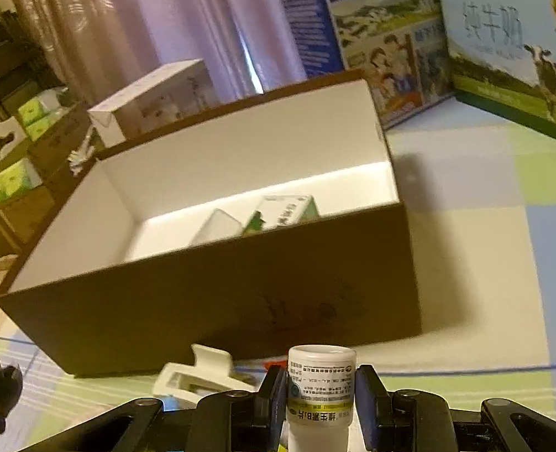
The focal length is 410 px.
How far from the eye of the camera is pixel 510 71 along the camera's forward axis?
426 mm

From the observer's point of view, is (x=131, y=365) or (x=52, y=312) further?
(x=131, y=365)

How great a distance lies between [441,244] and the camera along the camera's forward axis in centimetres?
34.5

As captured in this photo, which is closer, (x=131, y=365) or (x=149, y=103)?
(x=131, y=365)

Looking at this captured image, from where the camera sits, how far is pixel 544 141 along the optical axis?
41.5 cm

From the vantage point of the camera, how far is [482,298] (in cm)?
28.7

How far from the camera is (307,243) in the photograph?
234 millimetres

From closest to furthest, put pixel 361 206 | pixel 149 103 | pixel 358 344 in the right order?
pixel 358 344, pixel 361 206, pixel 149 103

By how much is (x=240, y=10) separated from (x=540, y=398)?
1.507 metres

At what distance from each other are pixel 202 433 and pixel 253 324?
0.212 m

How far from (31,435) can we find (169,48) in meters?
1.569

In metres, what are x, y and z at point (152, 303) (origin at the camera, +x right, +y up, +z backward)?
(-0.089, -0.052, -0.278)

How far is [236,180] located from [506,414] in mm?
454

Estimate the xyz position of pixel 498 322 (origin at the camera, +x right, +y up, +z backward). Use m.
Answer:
(0.161, -0.068, -0.266)

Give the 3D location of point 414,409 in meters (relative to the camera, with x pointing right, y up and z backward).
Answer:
(0.031, -0.042, -0.084)

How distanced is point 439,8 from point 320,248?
45.1cm

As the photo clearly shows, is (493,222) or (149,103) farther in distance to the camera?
(149,103)

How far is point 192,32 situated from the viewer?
4.925ft

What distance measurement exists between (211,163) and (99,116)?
0.293 m

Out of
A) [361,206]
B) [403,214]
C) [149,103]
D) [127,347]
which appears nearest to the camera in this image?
[403,214]

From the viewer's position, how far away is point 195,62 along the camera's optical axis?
0.657 m

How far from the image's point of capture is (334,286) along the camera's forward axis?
0.834 feet

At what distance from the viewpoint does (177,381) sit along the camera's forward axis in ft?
0.983
